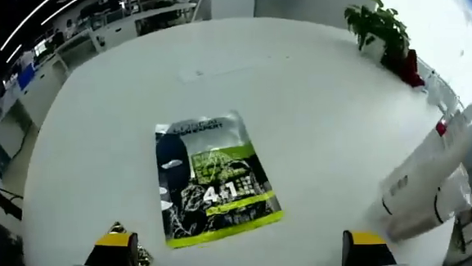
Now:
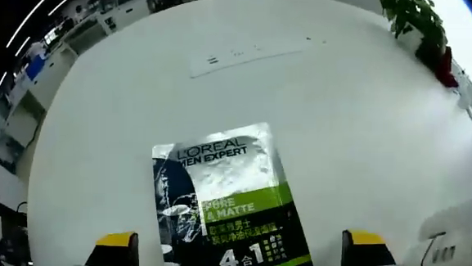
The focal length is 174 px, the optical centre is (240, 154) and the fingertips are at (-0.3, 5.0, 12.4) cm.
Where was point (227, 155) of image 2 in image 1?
[209, 128]
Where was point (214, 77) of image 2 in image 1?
[201, 84]
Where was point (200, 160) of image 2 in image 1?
[190, 132]
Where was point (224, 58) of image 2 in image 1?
[209, 71]
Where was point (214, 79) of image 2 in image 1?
[201, 86]
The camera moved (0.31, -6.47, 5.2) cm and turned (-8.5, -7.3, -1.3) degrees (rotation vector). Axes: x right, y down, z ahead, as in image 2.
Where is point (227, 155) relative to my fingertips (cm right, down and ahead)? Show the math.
In image 1: (209, 128)
Lens distortion: small
Without the rotation = (209, 128) rotated by (8.5, 7.3, 1.3) degrees = (232, 101)
Shift in y = 101 − 155 = -54 px
Pixels from centre = 101 − 154 = -53 px
Depth = (focal length × move down − pixels from centre × move ahead) ÷ shift = (174 × (-6.47) − (-53) × 5.2) ÷ (-54) = (-1125.78 − (-275.6)) ÷ (-54) = -850.18 ÷ (-54) = 15.7 cm
Right of the camera = (x − centre x) × depth ÷ focal length = (227 − 240) × 15.7 ÷ 174 = -1.2 cm
Down from the camera = (y − centre y) × depth ÷ focal length = (155 − 154) × 15.7 ÷ 174 = 0.1 cm
Offset = (right, down, depth) − fingertips = (-1.2, 0.1, 15.7) − (-0.3, 5.0, 12.4) = (-0.9, -4.9, 3.3) cm
Between the fingers? no
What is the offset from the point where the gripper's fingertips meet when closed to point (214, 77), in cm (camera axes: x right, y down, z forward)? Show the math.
In image 1: (201, 84)
Lens distortion: too large to triangulate
Depth ≈ 21.6 cm
Right of the camera ≈ -3.5 cm
Down from the camera ≈ -10.4 cm
Offset = (right, down, depth) − fingertips = (-3.5, -10.4, 21.6) − (-0.3, 5.0, 12.4) = (-3.2, -15.4, 9.2) cm
Between the fingers? no
